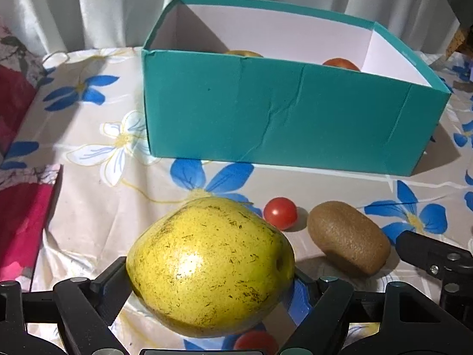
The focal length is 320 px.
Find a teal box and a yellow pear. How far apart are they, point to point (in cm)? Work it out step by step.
Teal box: at (282, 108), depth ≈ 25.6 cm
Yellow pear: at (211, 267), depth ≈ 10.3 cm
Difference in the image plane ≈ 11.2 cm
Depth difference = 25.6 - 10.3 = 15.3 cm
Distance = sqrt(difference in the image plane^2 + depth difference^2) = sqrt(11.2^2 + 15.3^2) = 19.0 cm
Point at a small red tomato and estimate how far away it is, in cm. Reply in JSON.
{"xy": [280, 213], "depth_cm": 24.3}
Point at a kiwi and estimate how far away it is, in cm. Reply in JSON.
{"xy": [351, 242], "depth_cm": 20.6}
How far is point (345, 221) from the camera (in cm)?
21.6
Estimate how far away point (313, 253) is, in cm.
23.7
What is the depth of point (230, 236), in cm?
10.8
